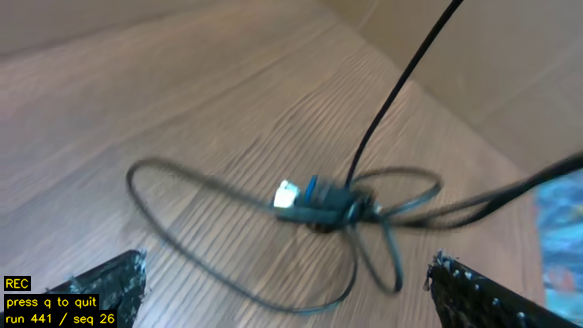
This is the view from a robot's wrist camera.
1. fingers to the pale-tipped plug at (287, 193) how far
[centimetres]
approx. 29.1 cm
